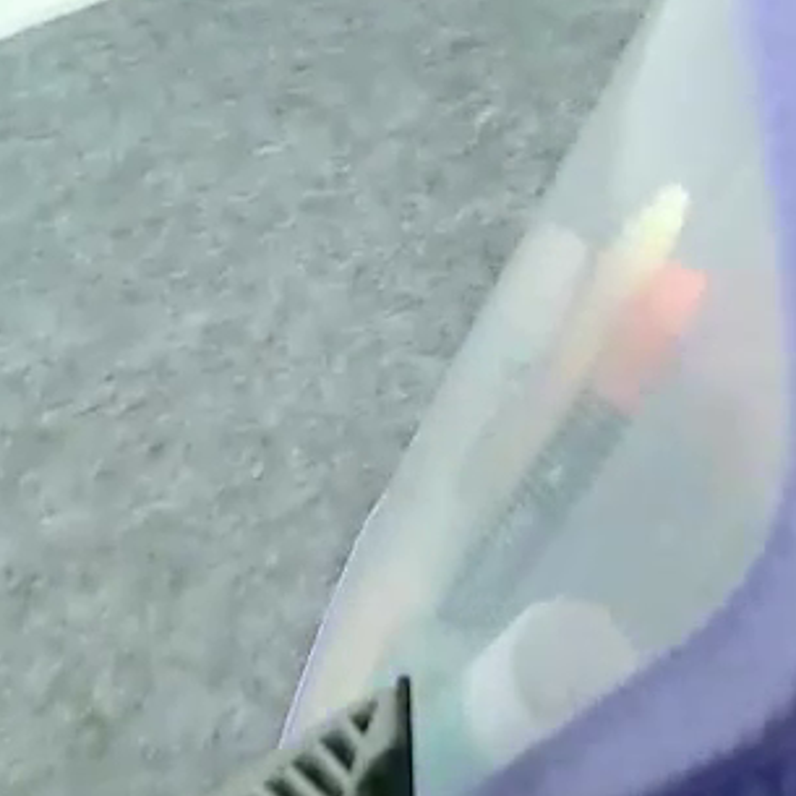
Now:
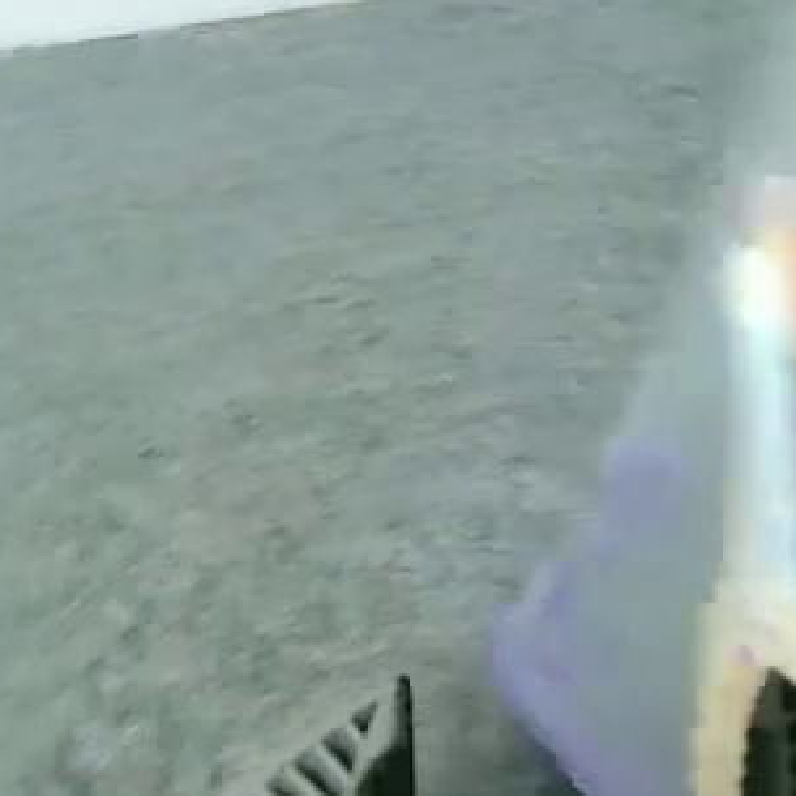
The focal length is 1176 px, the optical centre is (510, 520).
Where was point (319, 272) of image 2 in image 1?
[73, 385]
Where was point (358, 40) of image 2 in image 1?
[69, 65]
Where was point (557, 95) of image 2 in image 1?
[317, 85]
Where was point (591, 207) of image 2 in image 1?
[383, 223]
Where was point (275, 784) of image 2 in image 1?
on the gripper
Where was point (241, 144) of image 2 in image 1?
out of view
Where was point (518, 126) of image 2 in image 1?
[278, 136]
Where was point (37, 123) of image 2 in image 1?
out of view
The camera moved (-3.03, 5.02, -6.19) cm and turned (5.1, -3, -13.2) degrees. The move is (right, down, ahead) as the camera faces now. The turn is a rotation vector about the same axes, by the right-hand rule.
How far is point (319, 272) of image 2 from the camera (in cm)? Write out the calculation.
Match in image 1: (73, 385)
Lens distortion: small
Corrected for the turn = (73, 385) rotated by (-5.1, 3, 13.2) degrees = (174, 404)
Disparity in x = 174 − 319 = -145 px
Pixels from centre = 174 − 510 = -336 px
Depth = (focal length × move right − pixels from centre × move ahead) / disparity = (1176 × (-3.03) − (-336) × (-6.19)) / (-145) = (-3563.28 − 2079.84) / (-145) = -5643.12 / (-145) = 38.9 cm
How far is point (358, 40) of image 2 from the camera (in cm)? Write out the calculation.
Match in image 1: (69, 65)
Lens distortion: small
Corrected for the turn = (69, 65) rotated by (-5.1, 3, 13.2) degrees = (248, 110)
Disparity in x = 248 − 358 = -110 px
Pixels from centre = 248 − 510 = -262 px
Depth = (focal length × move right − pixels from centre × move ahead) / disparity = (1176 × (-3.03) − (-262) × (-6.19)) / (-110) = (-3563.28 − 1621.78) / (-110) = -5185.06 / (-110) = 47.1 cm
